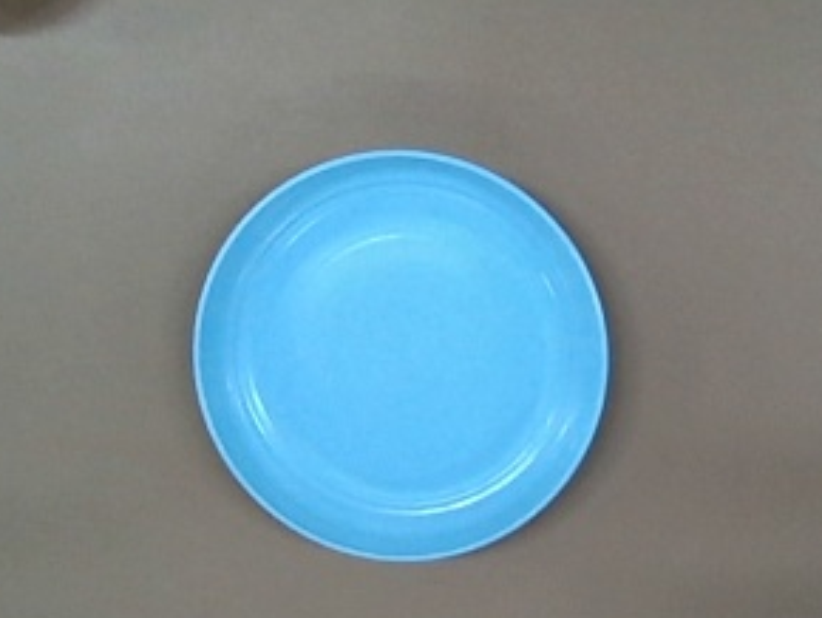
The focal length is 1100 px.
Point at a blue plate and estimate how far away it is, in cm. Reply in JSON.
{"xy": [398, 333], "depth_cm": 54.0}
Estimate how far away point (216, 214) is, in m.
0.54
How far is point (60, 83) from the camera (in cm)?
53.2
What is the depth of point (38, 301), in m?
0.55
